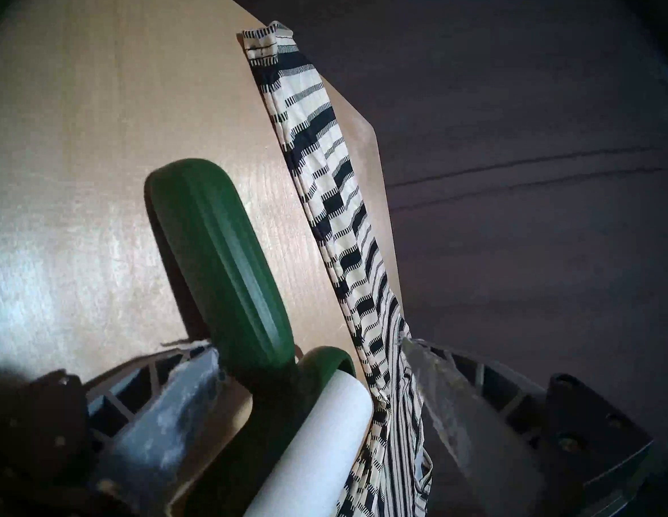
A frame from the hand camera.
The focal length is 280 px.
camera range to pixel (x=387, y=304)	0.380 m.
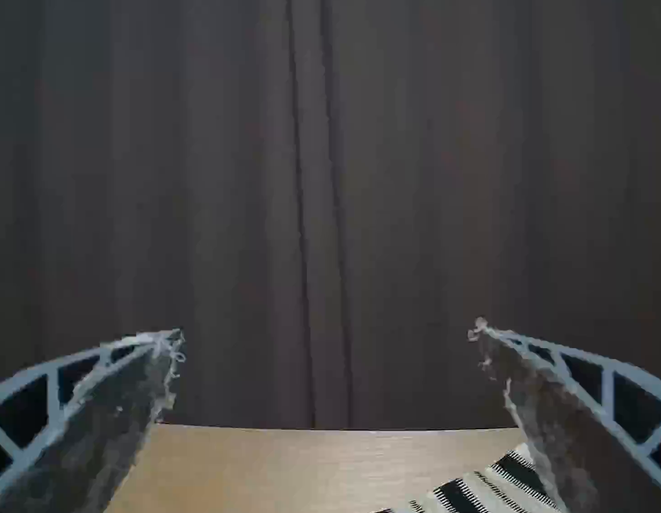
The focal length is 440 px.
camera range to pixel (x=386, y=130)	0.932 m.
